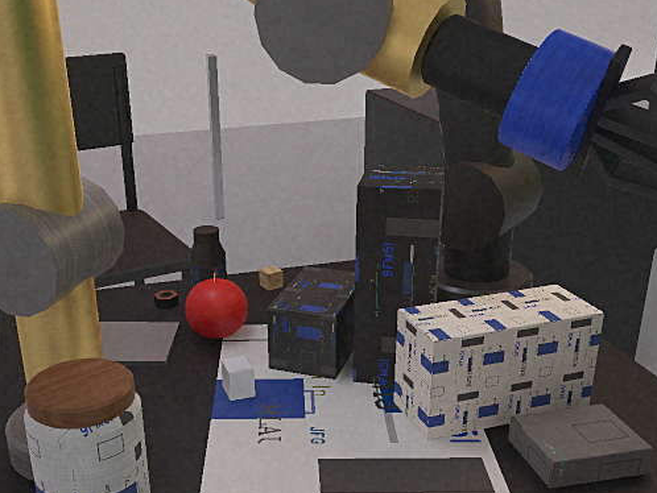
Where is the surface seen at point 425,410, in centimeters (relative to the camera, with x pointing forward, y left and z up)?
(69.2, -8.2, -14.1)

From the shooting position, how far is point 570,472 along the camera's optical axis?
25.13 inches

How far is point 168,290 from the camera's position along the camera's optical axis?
0.97 meters

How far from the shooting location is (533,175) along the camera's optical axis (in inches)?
37.07

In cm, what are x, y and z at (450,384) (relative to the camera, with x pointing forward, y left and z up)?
(68.4, -10.2, -11.6)

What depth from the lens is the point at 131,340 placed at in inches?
33.85

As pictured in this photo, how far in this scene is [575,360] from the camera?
72.5 cm

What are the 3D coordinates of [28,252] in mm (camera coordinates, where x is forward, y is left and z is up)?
(558, 214, -4)

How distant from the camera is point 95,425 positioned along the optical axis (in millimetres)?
487

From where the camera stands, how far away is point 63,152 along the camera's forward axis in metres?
0.57

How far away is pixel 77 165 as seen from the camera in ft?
1.93

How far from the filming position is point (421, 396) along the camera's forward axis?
2.285ft
